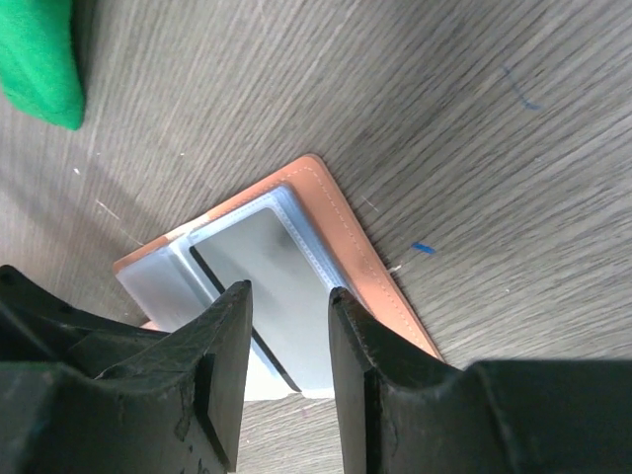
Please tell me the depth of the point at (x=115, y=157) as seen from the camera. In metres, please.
~0.195 metres.
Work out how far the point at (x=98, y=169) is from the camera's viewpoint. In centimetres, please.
~20.5 centimetres.
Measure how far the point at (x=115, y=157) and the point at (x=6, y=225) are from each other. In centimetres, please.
~16.0 centimetres.
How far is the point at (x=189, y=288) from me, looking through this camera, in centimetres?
~20.6 centimetres.
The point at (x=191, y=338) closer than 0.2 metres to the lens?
Yep.
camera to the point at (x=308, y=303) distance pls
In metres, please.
~0.173 metres.
